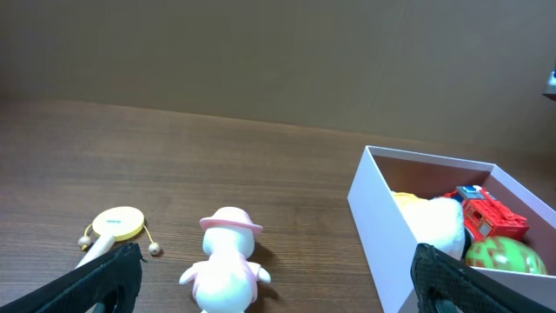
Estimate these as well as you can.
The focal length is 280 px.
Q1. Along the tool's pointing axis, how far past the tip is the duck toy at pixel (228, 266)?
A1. 10.6 cm ahead.

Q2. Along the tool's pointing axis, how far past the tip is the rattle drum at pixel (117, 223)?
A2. 17.1 cm ahead.

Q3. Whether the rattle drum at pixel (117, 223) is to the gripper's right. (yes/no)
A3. no

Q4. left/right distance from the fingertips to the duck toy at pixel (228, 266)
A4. My estimate is 4.3 cm left.

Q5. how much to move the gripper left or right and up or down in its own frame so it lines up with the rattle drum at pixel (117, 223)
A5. It's 17.5 cm left and 12.7 cm down in the gripper's frame.

